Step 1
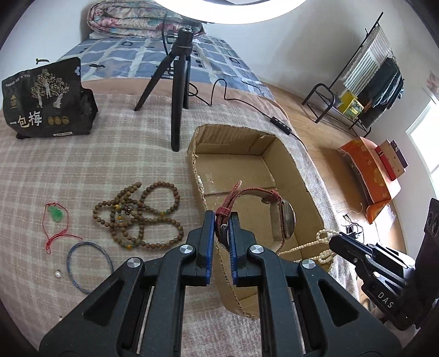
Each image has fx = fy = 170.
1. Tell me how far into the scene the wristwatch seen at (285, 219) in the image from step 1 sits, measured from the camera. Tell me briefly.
Looks like 0.117 meters.
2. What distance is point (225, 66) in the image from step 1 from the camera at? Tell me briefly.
Close to 0.681 meters.
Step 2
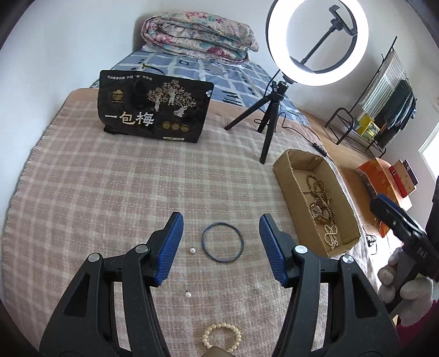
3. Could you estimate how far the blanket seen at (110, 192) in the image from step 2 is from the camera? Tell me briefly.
Its depth is about 0.245 meters.
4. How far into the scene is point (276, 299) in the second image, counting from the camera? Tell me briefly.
That's 0.217 meters.
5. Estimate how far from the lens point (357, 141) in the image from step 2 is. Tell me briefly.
2.058 meters, roughly.
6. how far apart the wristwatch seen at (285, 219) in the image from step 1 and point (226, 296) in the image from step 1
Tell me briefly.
About 0.114 meters apart.
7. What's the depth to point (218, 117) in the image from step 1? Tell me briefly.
I'd say 0.378 meters.
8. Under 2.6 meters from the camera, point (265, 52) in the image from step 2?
Yes.
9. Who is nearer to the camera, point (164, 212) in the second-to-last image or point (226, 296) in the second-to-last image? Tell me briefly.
Point (226, 296) in the second-to-last image is nearer the lens.
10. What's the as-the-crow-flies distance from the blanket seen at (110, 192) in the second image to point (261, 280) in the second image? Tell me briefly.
Around 0.296 meters.
